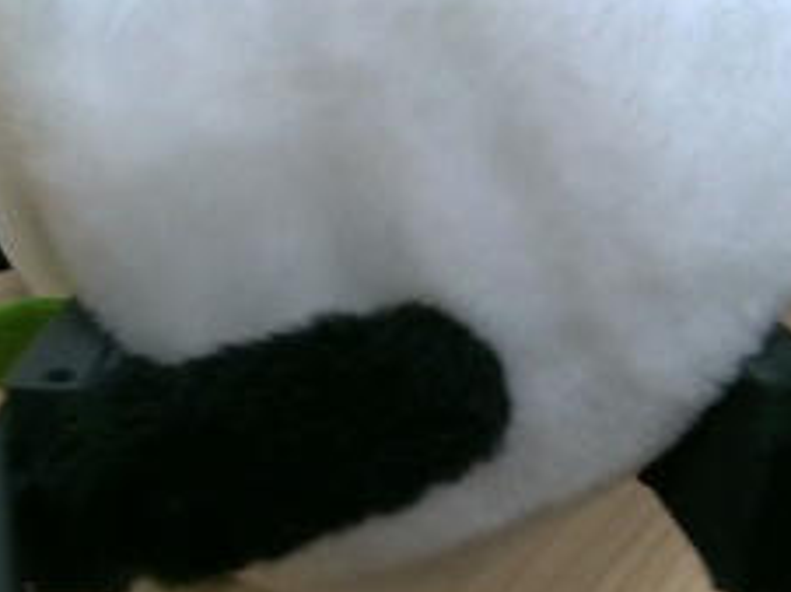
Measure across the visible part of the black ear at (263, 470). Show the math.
Actual size ≈ 2.5 cm
Opposite edges: (237, 346), (282, 555)
Size in the image = √((282 − 237)² + (555 − 346)²) = 214 px
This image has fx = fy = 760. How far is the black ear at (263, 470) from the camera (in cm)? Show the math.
Distance from the camera = focal length × actual size ÷ size in the image = 760 × 2.5 ÷ 214 = 8.9 cm
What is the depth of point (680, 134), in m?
0.079
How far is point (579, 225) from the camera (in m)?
0.082
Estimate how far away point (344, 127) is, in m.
0.083
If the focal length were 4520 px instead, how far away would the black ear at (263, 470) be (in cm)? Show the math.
Distance from the camera = focal length × actual size ÷ size in the image = 4520 × 2.5 ÷ 214 = 52.8 cm
